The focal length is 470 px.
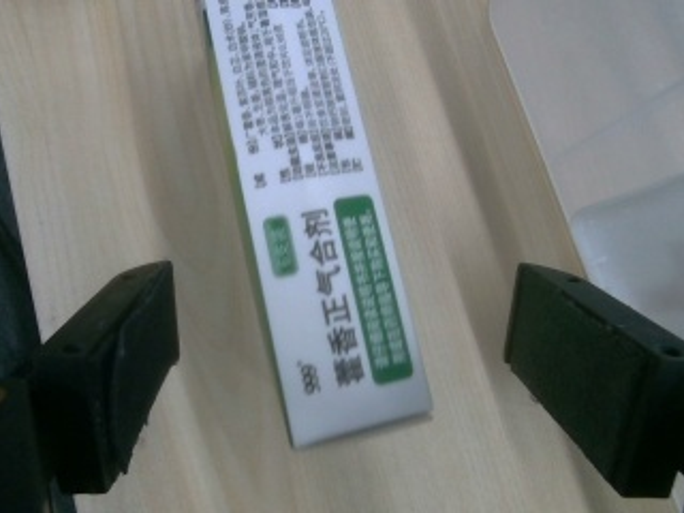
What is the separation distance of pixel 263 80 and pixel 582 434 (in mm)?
86

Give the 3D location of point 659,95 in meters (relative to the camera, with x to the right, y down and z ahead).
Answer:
(0.145, -0.074, 0.227)

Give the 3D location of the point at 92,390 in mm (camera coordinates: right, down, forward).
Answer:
(-35, 19, 61)

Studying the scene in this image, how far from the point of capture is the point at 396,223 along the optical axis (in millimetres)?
192

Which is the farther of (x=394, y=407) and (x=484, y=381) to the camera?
(x=484, y=381)

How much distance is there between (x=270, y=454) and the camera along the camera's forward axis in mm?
168

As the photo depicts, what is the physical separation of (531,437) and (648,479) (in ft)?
0.412

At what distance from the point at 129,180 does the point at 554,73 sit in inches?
7.52

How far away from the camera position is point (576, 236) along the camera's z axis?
14.8cm

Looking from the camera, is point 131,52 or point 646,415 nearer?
point 646,415

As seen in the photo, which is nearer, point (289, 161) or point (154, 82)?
point (289, 161)

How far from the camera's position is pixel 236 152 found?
8.6 centimetres

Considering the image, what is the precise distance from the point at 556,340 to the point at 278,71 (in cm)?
7.3

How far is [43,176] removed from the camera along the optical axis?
167 mm

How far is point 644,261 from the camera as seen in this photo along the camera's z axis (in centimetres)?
14.2

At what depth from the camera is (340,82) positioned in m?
0.093

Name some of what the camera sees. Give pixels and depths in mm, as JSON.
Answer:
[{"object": "bin", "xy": [638, 129], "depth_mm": 222}, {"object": "box", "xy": [317, 214], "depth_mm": 87}]

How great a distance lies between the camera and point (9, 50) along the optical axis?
172mm
